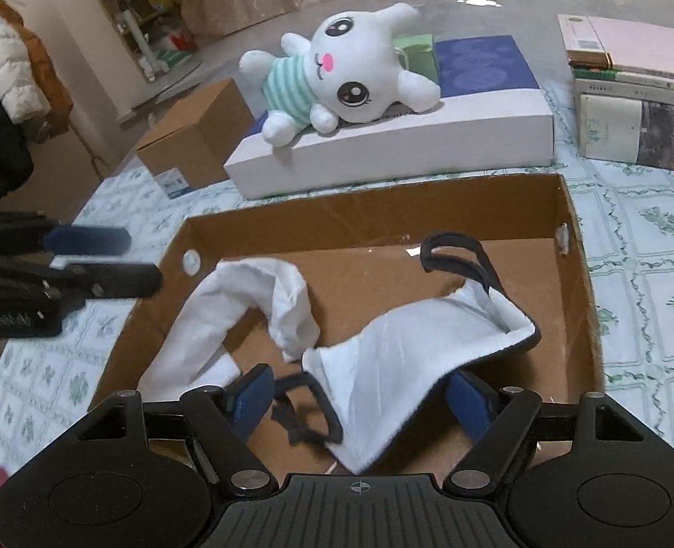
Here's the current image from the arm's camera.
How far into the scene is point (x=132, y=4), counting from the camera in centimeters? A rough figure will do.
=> 116 cm.
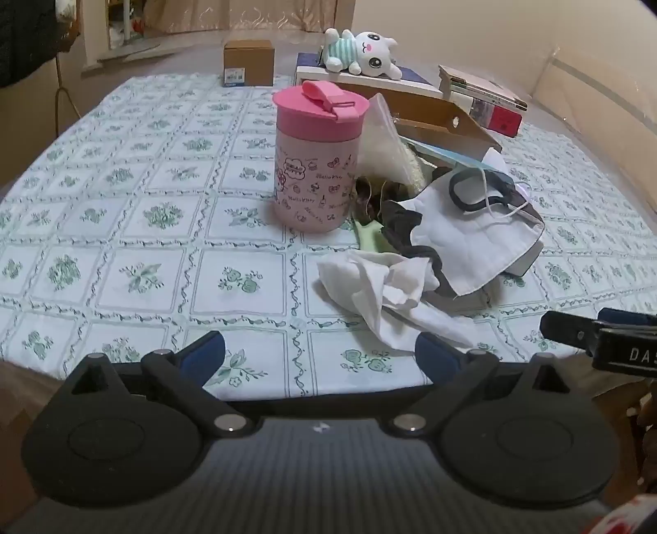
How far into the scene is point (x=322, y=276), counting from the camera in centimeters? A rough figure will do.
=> 26 cm.
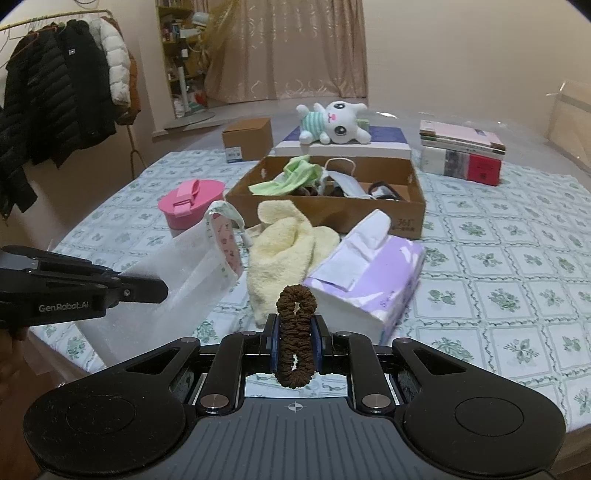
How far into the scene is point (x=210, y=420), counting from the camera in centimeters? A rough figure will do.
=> 5 cm.
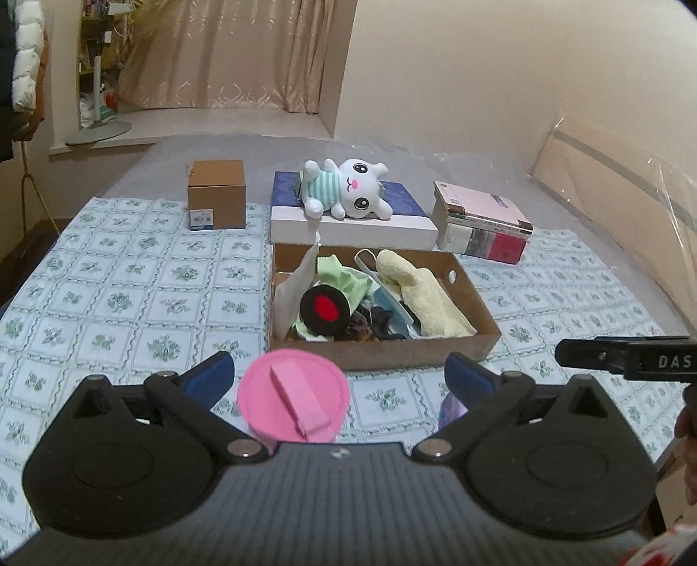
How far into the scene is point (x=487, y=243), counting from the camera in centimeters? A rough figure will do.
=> 72 cm.
